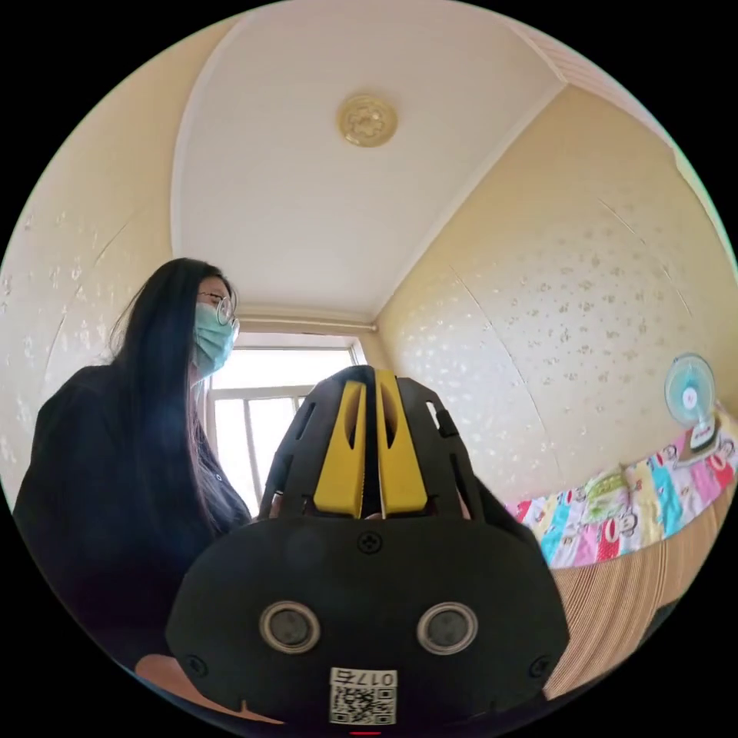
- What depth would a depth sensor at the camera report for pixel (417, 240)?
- 1.71 m
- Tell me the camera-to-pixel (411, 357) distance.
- 2.03 m
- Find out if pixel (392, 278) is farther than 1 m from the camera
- Yes
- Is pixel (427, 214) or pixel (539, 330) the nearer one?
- Pixel (539, 330)
